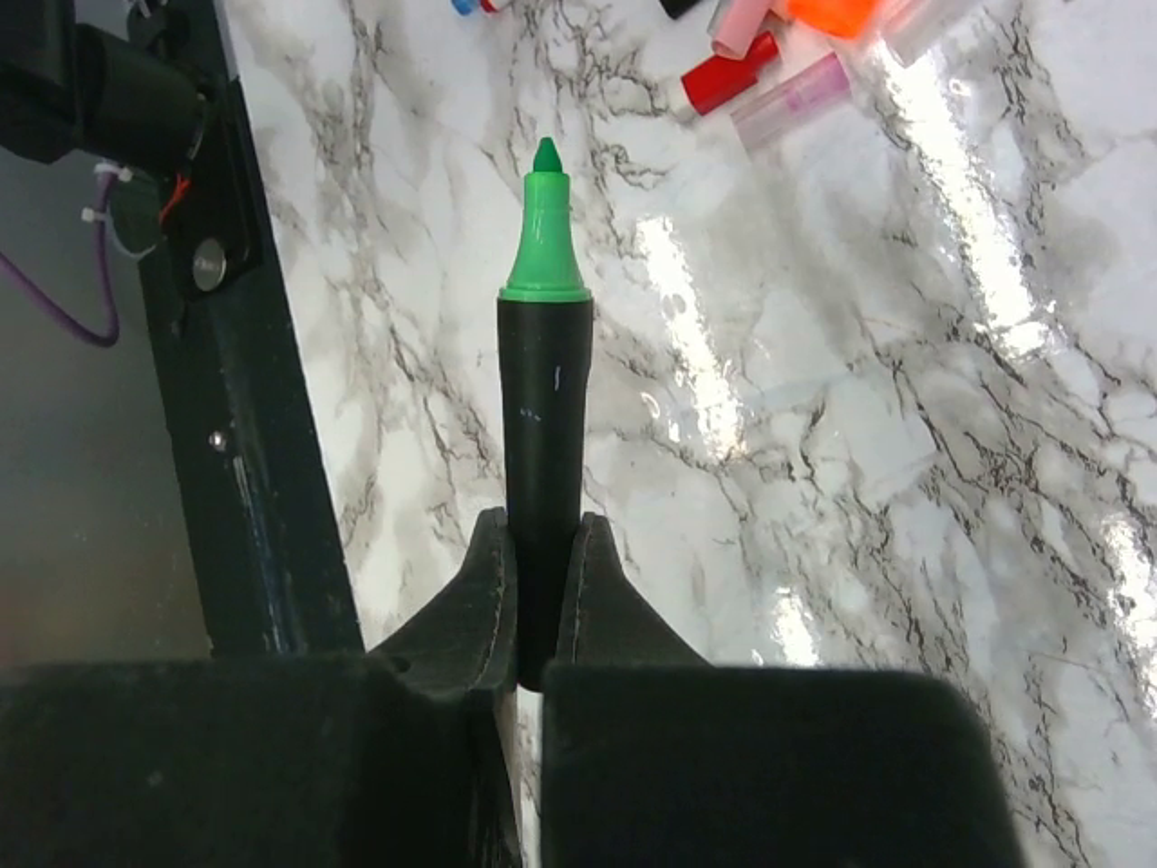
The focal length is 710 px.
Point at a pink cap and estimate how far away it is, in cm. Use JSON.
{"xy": [821, 85], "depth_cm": 23.4}
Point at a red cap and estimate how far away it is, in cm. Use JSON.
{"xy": [716, 80], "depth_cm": 24.9}
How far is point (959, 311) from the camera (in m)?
0.22
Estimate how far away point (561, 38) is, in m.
0.29
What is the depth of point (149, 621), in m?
0.44
